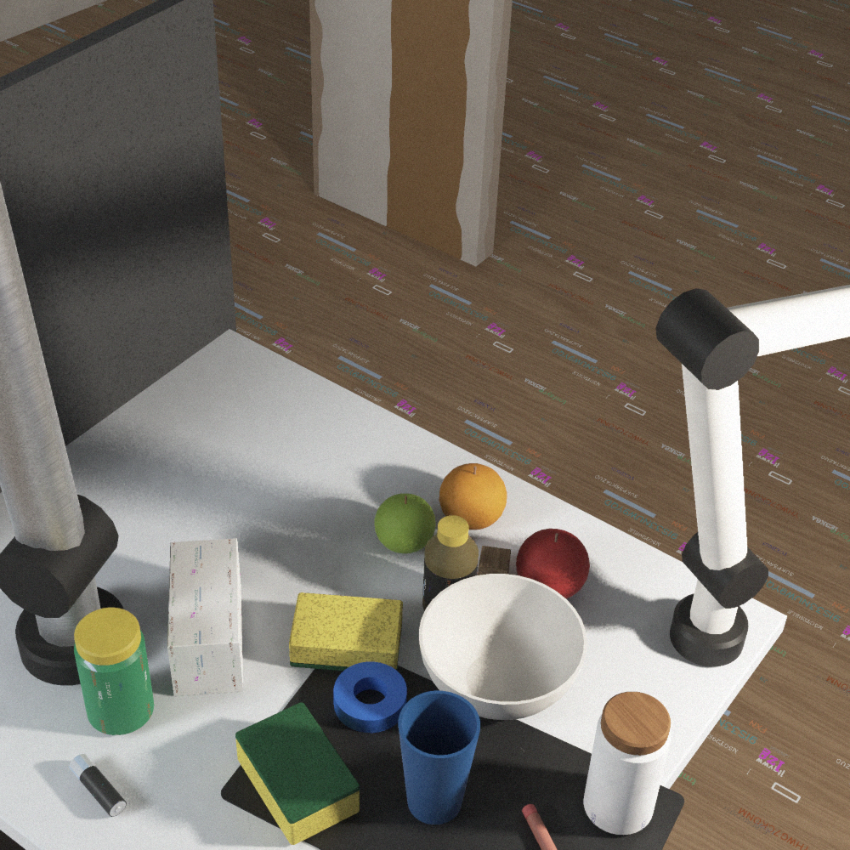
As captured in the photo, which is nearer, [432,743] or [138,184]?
[432,743]

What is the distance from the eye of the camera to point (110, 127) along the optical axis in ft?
4.830

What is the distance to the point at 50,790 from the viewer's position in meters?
1.294

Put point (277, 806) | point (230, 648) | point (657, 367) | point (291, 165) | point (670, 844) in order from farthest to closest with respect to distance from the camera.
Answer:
point (291, 165), point (657, 367), point (670, 844), point (230, 648), point (277, 806)

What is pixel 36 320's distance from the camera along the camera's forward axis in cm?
150.3

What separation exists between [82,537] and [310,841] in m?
0.339

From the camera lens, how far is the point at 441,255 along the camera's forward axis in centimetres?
318.2

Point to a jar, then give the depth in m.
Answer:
[627,762], 1.200 m

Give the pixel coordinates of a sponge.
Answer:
[344, 631]

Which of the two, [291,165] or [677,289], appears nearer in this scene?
[677,289]

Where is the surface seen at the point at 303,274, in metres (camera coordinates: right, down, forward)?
(-0.261, -0.323, 3.112)

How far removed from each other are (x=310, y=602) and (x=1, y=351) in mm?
425

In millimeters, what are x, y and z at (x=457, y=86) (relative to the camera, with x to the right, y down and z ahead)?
(66, -680, 2905)

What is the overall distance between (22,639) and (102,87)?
0.546m

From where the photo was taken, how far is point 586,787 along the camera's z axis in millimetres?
1280

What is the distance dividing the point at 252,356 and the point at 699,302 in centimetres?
75.7

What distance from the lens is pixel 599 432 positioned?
276.5 cm

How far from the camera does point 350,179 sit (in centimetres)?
324.2

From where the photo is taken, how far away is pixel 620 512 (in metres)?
2.604
